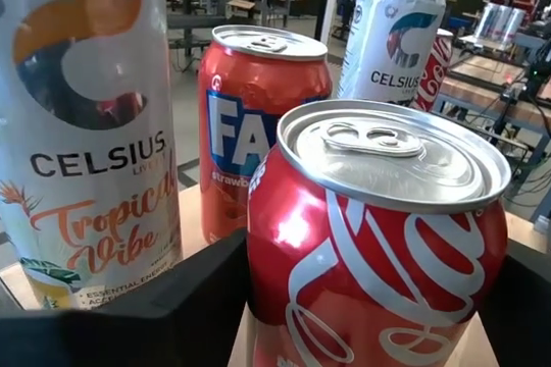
At which pixel can you see a red Coca-Cola can, and how far away, in millimeters? column 382, row 234, 64 millimeters
